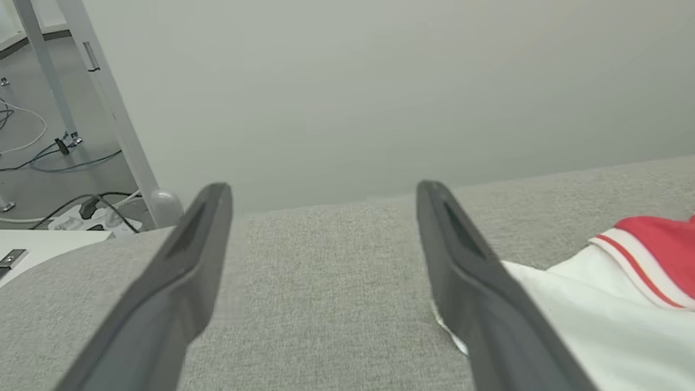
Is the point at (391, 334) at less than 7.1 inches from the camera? No.
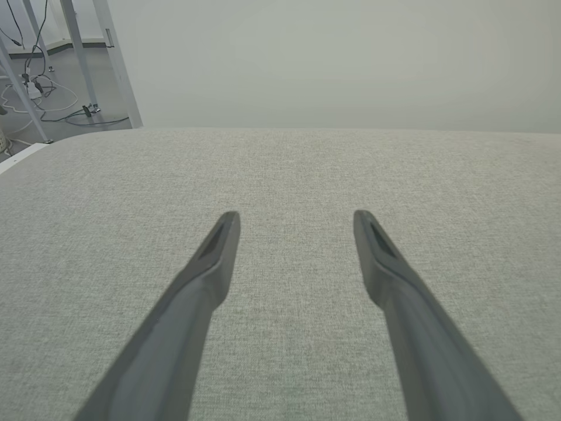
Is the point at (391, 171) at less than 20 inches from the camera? Yes.
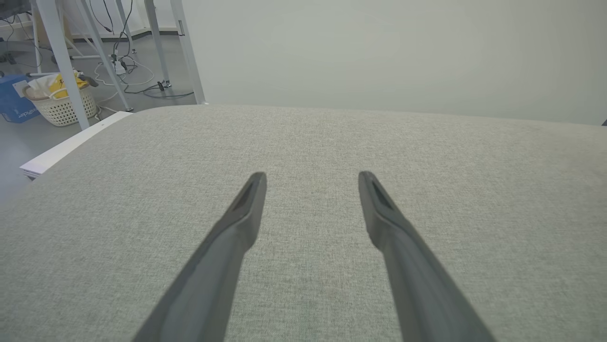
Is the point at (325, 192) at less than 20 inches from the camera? Yes.
